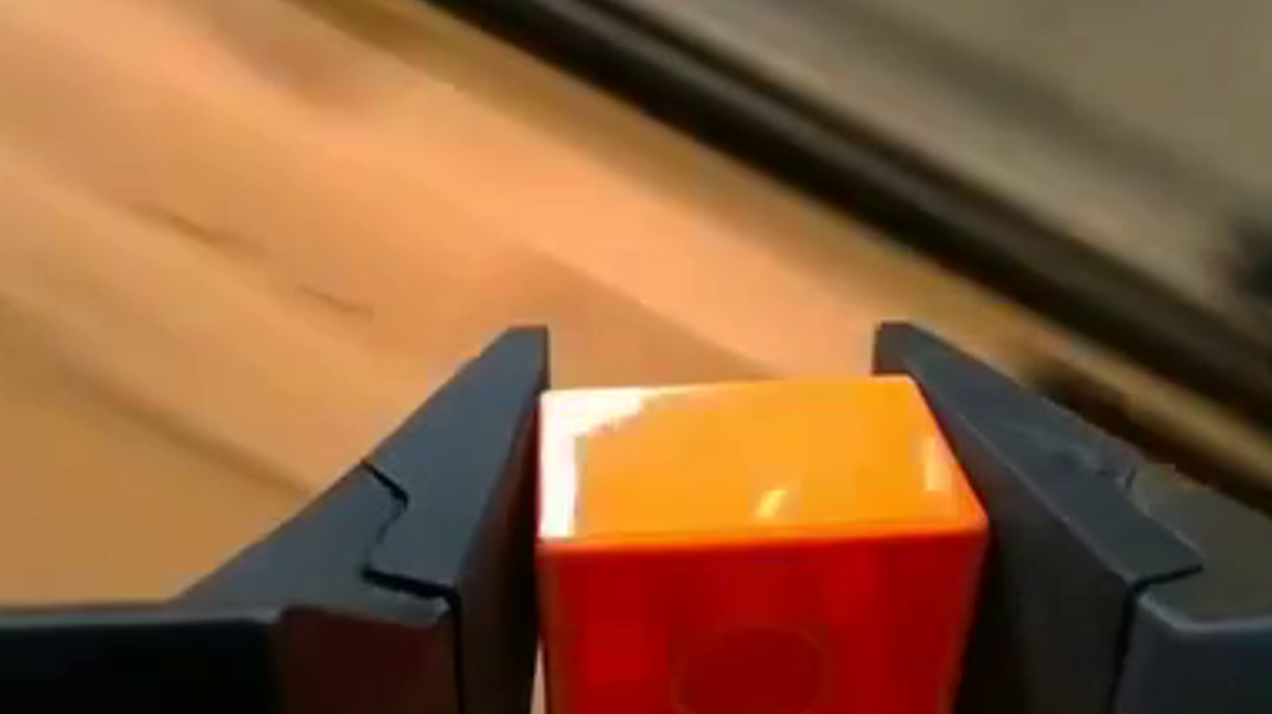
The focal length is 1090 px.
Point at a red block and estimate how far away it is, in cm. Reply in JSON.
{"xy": [742, 562], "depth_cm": 7.2}
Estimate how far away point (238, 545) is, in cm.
20.8
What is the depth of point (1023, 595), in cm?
7.4
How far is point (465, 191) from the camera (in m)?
0.271
